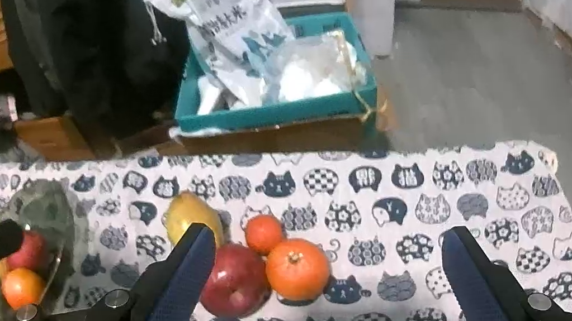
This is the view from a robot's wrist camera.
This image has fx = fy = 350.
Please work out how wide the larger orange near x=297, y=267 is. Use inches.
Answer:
2.4 inches
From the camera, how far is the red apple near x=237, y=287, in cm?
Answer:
29.4 centimeters
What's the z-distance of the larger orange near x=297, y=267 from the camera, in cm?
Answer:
30.6 centimeters
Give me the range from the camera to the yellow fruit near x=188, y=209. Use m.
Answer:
0.337 meters
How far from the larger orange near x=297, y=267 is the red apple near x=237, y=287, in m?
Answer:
0.060 meters
